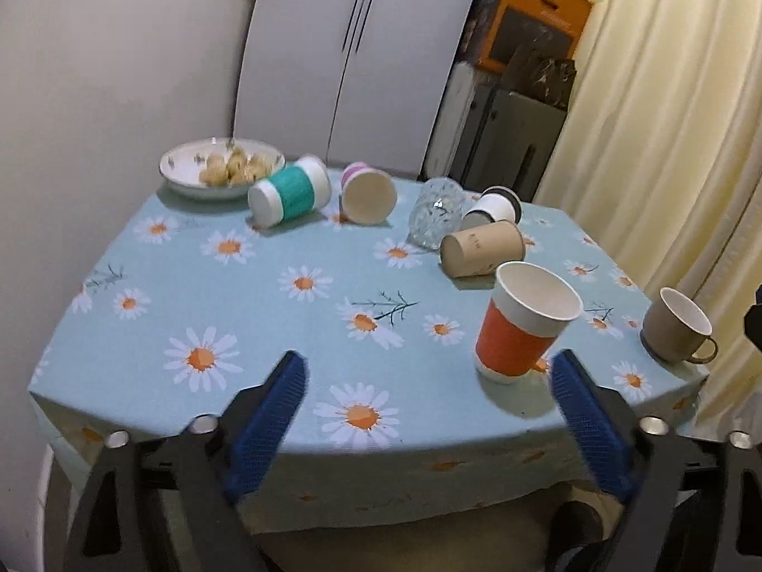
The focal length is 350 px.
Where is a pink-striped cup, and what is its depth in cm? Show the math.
Position in the image: (368, 194)
Endpoints: (366, 226), (371, 166)
Size in the image = √((371 − 366)² + (226 − 166)²) = 60 px
True size ≈ 8.1 cm
Distance = focal length × true size ÷ size in the image = 350 × 8.1 ÷ 60 = 47.2 cm
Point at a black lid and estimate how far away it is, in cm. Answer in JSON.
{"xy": [514, 200], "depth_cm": 52.0}
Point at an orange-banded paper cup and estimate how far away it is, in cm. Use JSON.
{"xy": [527, 323], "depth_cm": 24.9}
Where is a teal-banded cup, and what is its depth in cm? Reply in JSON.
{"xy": [290, 197], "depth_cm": 38.3}
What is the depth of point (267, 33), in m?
1.197
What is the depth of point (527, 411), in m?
0.274
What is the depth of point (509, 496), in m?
0.399
